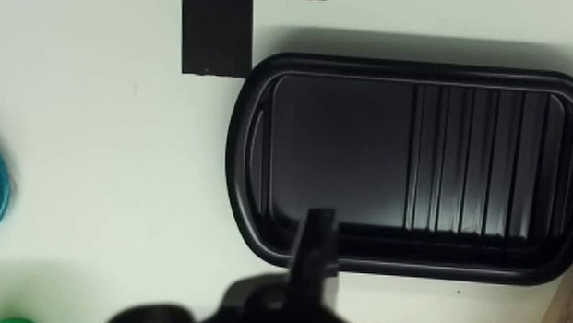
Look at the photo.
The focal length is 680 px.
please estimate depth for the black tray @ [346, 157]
0.493 m
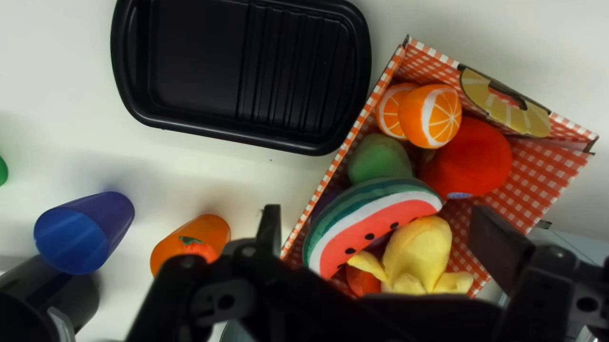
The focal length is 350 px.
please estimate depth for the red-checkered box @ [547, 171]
0.304 m
